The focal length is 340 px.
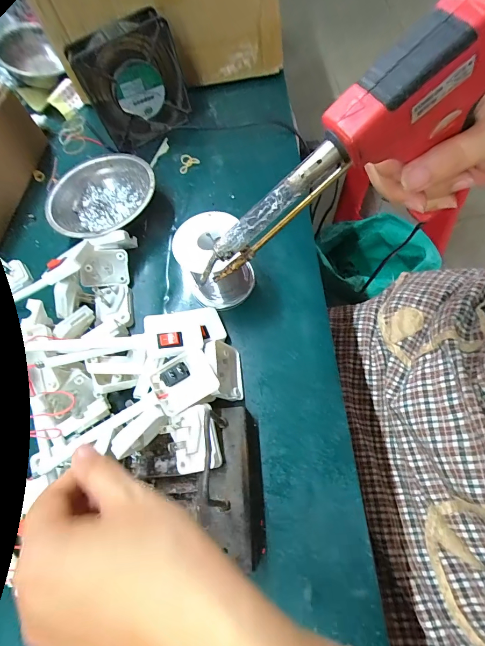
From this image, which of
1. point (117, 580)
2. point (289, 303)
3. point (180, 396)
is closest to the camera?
point (117, 580)

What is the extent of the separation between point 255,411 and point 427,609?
0.747 ft

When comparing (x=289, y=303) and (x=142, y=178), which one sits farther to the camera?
(x=142, y=178)

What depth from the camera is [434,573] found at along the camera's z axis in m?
0.315

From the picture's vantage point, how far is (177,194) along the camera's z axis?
1.372ft

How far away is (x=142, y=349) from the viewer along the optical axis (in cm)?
29.0

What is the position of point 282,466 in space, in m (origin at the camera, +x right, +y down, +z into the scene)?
(0.032, 0.115, 0.272)

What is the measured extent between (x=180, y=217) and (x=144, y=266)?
76mm

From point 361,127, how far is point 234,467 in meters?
0.231

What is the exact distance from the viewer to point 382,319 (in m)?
0.421

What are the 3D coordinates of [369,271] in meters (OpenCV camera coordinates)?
(0.328, -0.134, 0.879)

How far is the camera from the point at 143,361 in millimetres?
287

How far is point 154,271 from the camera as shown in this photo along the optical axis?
375 millimetres

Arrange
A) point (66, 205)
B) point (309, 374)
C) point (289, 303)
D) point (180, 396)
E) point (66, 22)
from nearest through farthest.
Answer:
point (180, 396), point (309, 374), point (289, 303), point (66, 205), point (66, 22)

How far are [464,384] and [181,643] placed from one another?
10.69 inches

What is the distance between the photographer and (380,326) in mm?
421

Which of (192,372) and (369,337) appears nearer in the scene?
(192,372)

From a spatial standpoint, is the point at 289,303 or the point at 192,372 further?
the point at 289,303

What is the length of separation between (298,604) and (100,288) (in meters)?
0.319

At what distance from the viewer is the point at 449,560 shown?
1.039ft

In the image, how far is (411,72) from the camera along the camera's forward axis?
152mm

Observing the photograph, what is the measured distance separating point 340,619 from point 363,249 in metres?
0.727

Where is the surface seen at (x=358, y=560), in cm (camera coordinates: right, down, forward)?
(8.0, 16.5, 23.5)
